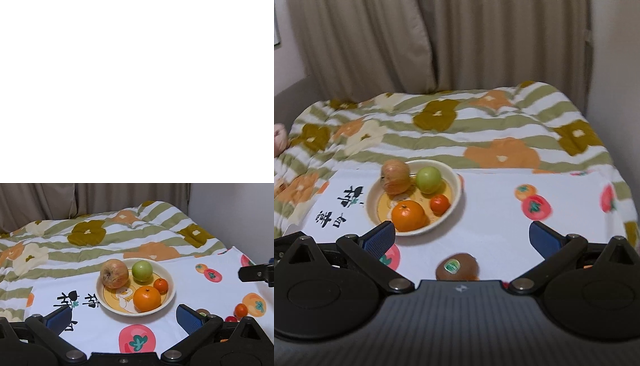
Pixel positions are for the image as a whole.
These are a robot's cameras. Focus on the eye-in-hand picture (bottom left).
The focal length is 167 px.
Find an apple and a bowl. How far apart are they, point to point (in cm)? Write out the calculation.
Apple: at (114, 273), depth ≈ 39.3 cm
Bowl: at (172, 292), depth ≈ 37.4 cm
Offset in the image plane ≈ 14.2 cm
Depth offset = 39.3 - 37.4 = 1.9 cm
Total distance = sqrt(offset in the image plane^2 + depth offset^2) = sqrt(14.2^2 + 1.9^2) = 14.3 cm
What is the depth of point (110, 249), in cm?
92.6
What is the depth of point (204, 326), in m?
0.083
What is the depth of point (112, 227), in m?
1.010
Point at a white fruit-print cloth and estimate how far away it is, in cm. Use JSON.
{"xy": [182, 274], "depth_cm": 47.1}
